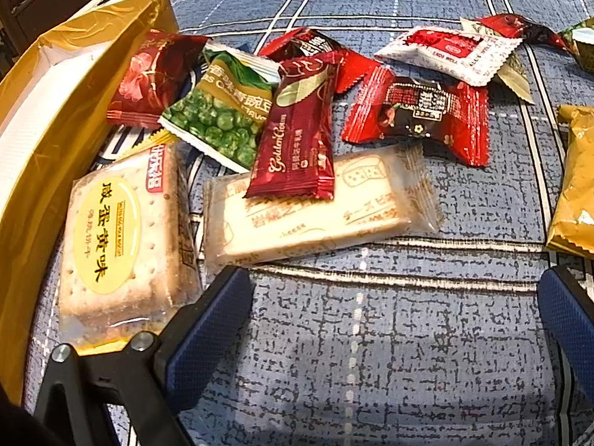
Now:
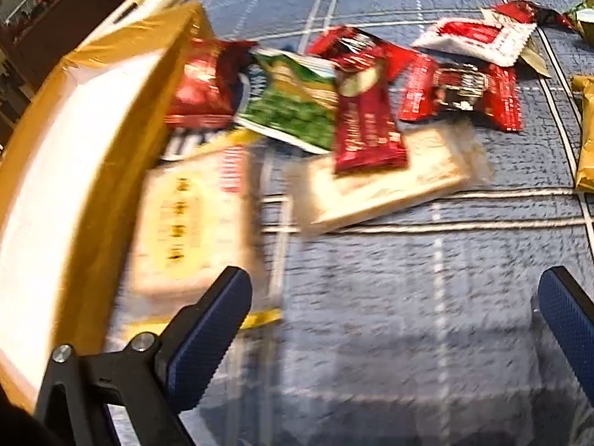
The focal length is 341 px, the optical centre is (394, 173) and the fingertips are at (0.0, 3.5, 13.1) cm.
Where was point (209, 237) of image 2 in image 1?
[133, 247]
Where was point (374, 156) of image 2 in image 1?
[293, 182]
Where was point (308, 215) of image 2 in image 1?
[215, 245]
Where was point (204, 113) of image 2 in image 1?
[143, 111]
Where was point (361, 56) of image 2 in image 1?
[310, 61]
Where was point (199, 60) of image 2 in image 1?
[144, 53]
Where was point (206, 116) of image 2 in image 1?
[144, 115]
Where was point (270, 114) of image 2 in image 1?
[189, 118]
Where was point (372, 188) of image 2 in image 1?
[289, 221]
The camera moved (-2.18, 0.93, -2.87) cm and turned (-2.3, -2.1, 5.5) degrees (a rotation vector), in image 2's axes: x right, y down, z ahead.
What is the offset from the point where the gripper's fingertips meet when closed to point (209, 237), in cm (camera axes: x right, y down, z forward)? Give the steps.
Match in image 1: (133, 247)
Lens distortion: too large to triangulate
Estimated depth ≈ 13.1 cm
Right of the camera ≈ -8.0 cm
Down from the camera ≈ 2.8 cm
Offset = (right, down, depth) - fingertips = (-8.0, 2.8, 13.1) - (0.0, 3.5, 13.1) = (-8.0, -0.7, 0.0) cm
Is that point where the fingertips would close? no
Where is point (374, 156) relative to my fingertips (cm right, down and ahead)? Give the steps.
Match in image 1: (293, 182)
Lens distortion: small
Corrected for the turn = (293, 182) rotated by (2.3, 2.1, -5.5) degrees = (307, 177)
Disparity in x = 307 - 374 = -67 px
Pixels from centre = 307 - 394 = -87 px
Depth = (focal length * move right - pixels from centre * move ahead) / disparity = (341 * (-2.18) - (-87) * (-2.87)) / (-67) = (-743.38 - 249.69) / (-67) = -993.07 / (-67) = 14.8 cm
Right of the camera = (x - centre x) * depth / focal length = (374 - 394) * 14.8 / 341 = -0.9 cm
Down from the camera = (y - centre y) * depth / focal length = (156 - 173) * 14.8 / 341 = -0.7 cm
Offset = (right, down, depth) - fingertips = (-0.9, -0.7, 14.8) - (0.0, 3.5, 13.1) = (-0.9, -4.2, 1.7) cm
Is that point where the fingertips would close? no
